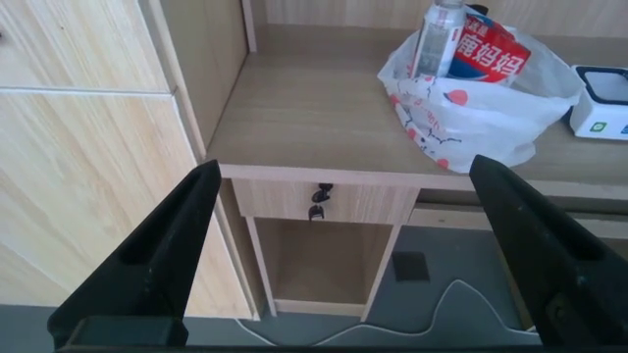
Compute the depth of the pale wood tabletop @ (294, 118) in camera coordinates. 52.9 centimetres
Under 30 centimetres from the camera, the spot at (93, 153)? no
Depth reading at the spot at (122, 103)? 39.5 centimetres
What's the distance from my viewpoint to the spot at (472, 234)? 120.6 centimetres
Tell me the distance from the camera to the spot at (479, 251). 115.7 centimetres
